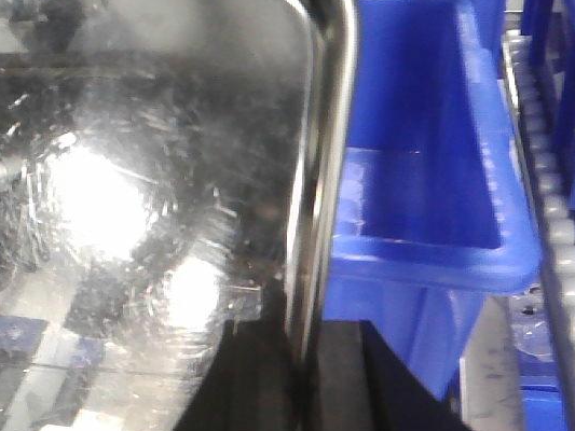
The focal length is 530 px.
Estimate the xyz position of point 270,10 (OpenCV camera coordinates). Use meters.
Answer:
(-0.004, -0.053, 0.138)

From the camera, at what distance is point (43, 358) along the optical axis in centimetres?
17.6

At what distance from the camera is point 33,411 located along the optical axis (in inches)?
7.30

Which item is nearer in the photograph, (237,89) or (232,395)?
(232,395)

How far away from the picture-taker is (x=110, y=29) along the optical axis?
6.17 inches

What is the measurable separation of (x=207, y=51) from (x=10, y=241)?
91 millimetres

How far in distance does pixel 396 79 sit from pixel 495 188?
316 mm

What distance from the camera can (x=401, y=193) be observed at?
57.8cm

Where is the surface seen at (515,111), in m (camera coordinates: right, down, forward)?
(0.272, -0.125, 0.642)

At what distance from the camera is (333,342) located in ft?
0.346

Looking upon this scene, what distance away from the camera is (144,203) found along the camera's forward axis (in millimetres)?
163

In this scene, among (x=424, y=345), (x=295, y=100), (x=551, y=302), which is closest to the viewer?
(x=295, y=100)

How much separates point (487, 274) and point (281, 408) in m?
0.179

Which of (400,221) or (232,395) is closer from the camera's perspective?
(232,395)

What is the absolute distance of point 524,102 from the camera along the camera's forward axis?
0.654 metres

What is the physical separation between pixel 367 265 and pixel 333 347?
153 millimetres

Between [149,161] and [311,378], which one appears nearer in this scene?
[311,378]

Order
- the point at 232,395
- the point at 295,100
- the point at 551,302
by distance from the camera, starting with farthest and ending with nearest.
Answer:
1. the point at 551,302
2. the point at 295,100
3. the point at 232,395

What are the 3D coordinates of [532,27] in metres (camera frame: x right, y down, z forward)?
(0.307, -0.236, 0.673)

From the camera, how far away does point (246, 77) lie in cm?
14.7

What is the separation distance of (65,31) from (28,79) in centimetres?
2.2

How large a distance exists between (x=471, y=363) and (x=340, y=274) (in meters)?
0.184

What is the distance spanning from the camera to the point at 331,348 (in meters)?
0.104
